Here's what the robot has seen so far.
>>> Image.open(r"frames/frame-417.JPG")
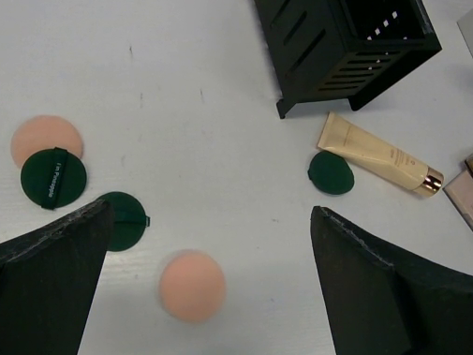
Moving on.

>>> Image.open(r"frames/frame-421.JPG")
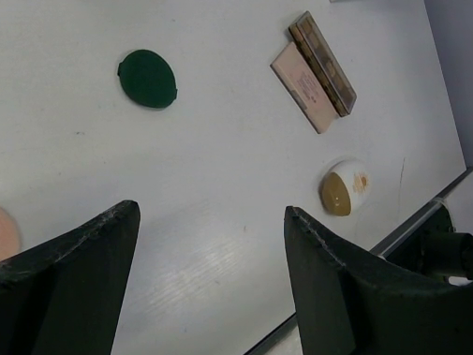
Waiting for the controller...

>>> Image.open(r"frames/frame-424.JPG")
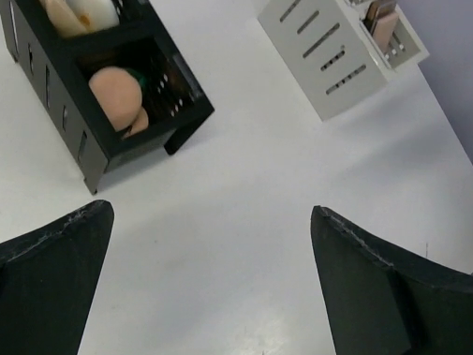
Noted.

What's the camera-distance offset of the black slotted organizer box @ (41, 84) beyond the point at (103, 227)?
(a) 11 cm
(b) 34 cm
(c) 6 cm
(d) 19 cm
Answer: d
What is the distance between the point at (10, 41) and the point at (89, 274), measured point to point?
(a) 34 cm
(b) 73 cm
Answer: a
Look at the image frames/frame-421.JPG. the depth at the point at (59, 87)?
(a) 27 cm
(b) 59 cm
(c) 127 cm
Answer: a
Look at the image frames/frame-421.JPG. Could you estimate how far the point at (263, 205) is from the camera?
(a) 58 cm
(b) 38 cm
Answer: b
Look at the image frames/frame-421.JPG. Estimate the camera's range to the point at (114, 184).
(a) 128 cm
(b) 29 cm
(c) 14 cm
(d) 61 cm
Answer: b
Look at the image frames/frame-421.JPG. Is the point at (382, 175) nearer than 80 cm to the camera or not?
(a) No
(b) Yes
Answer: b
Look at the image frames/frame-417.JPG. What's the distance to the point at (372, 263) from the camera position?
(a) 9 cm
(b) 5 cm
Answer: a
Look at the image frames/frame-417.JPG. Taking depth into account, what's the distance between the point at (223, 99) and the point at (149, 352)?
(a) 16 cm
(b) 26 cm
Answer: b
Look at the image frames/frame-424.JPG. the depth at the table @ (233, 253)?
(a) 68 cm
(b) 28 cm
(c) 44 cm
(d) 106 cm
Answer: c
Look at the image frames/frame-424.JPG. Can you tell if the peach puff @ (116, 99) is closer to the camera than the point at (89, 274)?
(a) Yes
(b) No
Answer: b
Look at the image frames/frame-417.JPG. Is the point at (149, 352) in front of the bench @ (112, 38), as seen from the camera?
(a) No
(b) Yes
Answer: b
